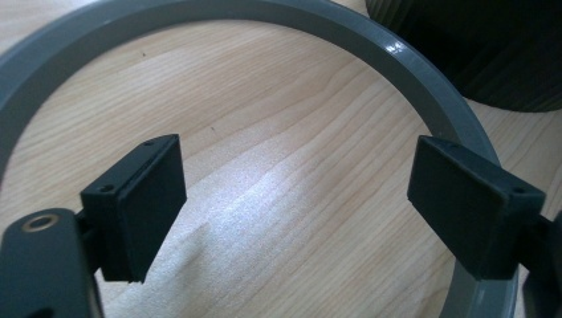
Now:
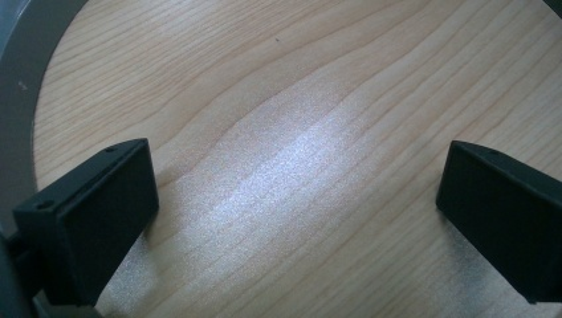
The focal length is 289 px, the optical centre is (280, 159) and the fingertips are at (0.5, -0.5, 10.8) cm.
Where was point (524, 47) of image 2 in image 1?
[393, 134]
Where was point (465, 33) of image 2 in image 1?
[354, 124]
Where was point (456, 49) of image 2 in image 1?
[347, 136]
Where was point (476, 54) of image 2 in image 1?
[361, 140]
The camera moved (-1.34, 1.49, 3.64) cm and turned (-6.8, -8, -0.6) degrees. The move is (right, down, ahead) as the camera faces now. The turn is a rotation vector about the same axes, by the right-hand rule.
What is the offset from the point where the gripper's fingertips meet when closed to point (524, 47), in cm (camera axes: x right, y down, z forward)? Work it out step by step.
Match in image 1: (393, 134)
Lens distortion: small
Without the rotation = (393, 134) rotated by (6.8, 8, 0.6) degrees = (446, 97)
Parallax in x = 446 − 524 = -78 px
Pixels from centre = 446 − 280 = 166 px
Depth = (focal length × move right − pixels from centre × move ahead) / parallax = (289 × (-1.34) − 166 × 3.64) / (-78) = (-387.26 − 604.24) / (-78) = -991.5 / (-78) = 12.7 cm
Right of the camera = (x − centre x) × depth / focal length = (524 − 280) × 12.7 / 289 = 10.7 cm
Down from the camera = (y − centre y) × depth / focal length = (47 − 159) × 12.7 / 289 = -4.9 cm
From the fingertips = (right, down, depth) − fingertips = (10.7, -4.9, 12.7) − (0.5, -0.5, 10.8) = (10.2, -4.4, 1.9) cm
Would closing now pinch that exact spot? no
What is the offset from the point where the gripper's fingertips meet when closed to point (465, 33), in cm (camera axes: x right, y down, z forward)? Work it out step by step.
Match in image 1: (354, 124)
Lens distortion: small
Without the rotation = (354, 124) rotated by (6.8, 8, 0.6) degrees = (402, 87)
Parallax in x = 402 − 465 = -63 px
Pixels from centre = 402 − 280 = 122 px
Depth = (focal length × move right − pixels from centre × move ahead) / parallax = (289 × (-1.34) − 122 × 3.64) / (-63) = (-387.26 − 444.08) / (-63) = -831.34 / (-63) = 13.2 cm
Right of the camera ≈ 8.6 cm
Down from the camera ≈ -5.8 cm
From the fingertips = (right, down, depth) − fingertips = (8.6, -5.8, 13.2) − (0.5, -0.5, 10.8) = (8.1, -5.3, 2.4) cm
Would closing now pinch that exact spot? no
